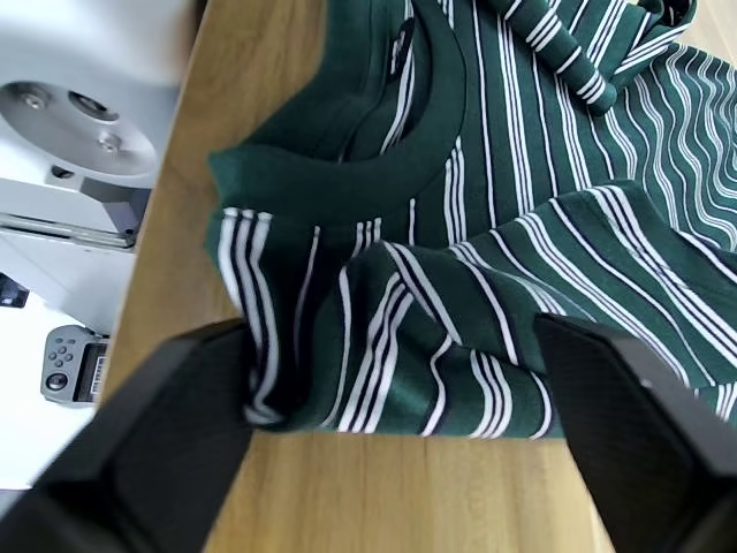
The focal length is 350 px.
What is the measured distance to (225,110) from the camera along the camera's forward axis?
4.50 inches

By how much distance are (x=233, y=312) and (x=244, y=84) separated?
0.080 meters

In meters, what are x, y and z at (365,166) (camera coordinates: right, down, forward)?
(-0.004, -0.049, 0.129)

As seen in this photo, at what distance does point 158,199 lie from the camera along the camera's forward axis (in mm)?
98

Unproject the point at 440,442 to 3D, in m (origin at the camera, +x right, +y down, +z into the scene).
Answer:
(0.022, 0.050, 0.121)

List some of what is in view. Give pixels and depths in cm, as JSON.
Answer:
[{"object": "small black controller", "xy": [68, 364], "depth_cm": 66.9}]

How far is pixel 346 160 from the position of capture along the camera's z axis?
0.127 meters

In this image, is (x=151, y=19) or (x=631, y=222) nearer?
(x=151, y=19)

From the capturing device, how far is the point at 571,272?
160 millimetres

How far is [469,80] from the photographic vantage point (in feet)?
0.572

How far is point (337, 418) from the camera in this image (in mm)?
100

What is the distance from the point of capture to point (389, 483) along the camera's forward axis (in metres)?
0.114

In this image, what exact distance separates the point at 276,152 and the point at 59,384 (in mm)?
830

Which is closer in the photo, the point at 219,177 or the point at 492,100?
the point at 219,177

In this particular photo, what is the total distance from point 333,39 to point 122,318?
129mm

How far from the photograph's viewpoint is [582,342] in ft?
0.248

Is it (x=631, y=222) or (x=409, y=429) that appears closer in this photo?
(x=409, y=429)

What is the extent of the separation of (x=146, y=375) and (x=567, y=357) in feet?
0.282
